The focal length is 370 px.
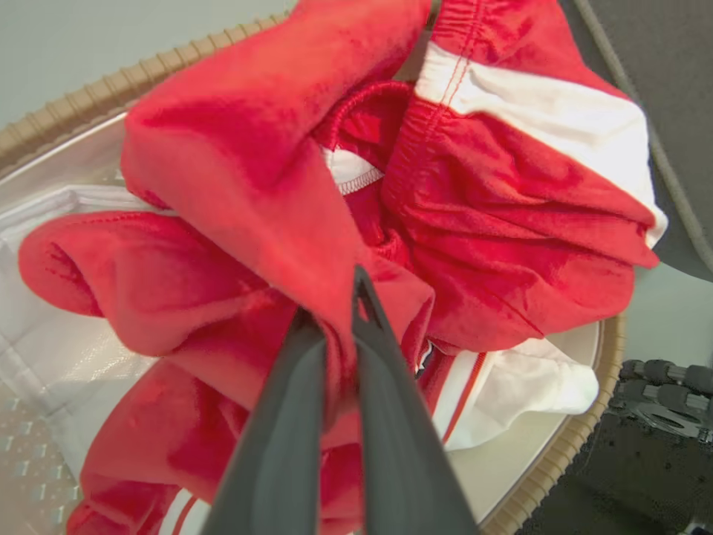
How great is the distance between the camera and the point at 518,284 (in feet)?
0.605

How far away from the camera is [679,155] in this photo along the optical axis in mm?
271

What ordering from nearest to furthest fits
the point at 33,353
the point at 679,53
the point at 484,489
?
1. the point at 33,353
2. the point at 484,489
3. the point at 679,53

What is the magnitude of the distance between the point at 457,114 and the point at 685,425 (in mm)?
331

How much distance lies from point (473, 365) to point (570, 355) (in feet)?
0.202

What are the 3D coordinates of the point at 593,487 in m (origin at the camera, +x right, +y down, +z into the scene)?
(0.202, 0.188, 0.319)

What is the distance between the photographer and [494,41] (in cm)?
15.2

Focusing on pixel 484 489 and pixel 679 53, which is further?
pixel 679 53

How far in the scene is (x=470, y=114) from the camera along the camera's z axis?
0.163 metres

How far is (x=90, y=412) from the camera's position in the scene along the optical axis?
0.172 meters

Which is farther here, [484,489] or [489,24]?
[484,489]

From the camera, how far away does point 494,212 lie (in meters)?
0.181

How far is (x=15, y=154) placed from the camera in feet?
0.351

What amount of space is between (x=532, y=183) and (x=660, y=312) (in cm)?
42.7

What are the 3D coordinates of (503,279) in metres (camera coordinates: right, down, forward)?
(0.074, 0.006, 0.187)

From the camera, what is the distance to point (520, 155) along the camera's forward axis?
0.539 ft

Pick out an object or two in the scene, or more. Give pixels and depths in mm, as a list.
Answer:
- basket (41, 122): 106 mm
- white cloth (4, 297): 130 mm

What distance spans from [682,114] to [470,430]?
26.1 centimetres
